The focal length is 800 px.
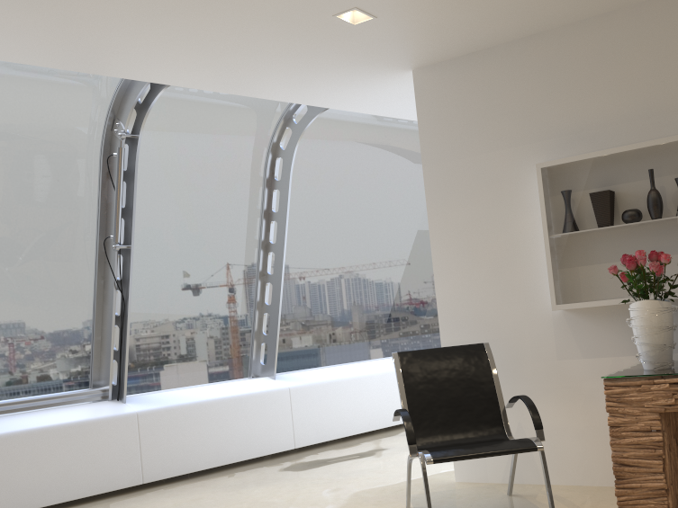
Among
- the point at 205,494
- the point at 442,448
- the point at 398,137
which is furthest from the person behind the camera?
the point at 398,137

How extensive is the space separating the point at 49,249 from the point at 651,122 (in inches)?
176

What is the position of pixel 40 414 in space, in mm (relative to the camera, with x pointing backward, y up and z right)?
(-6163, -1229, -2287)

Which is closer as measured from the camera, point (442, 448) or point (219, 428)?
point (442, 448)

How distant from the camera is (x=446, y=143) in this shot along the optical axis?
552cm

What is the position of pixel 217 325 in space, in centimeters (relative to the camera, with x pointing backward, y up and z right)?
(-745, -67, -113)

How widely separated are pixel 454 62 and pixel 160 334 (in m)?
3.48

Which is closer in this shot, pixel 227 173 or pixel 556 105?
pixel 556 105

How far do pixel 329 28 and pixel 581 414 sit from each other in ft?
9.26

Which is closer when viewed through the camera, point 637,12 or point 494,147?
point 637,12

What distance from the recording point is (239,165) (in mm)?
7347

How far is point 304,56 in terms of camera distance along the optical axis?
5194 millimetres

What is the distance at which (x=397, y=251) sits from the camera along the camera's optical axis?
350 inches

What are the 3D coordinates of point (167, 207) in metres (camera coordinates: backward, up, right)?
(-6.92, 0.40, -1.47)

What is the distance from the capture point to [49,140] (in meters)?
6.17

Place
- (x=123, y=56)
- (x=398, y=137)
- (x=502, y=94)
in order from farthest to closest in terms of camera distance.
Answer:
(x=398, y=137) > (x=502, y=94) > (x=123, y=56)

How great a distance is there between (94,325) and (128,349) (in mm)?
369

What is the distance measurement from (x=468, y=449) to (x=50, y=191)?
3884 mm

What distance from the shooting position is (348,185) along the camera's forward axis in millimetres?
8251

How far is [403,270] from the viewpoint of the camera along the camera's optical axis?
29.5 feet

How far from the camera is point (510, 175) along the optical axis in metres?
5.23

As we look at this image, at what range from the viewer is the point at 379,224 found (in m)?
8.63

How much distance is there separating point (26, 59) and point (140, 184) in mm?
1993
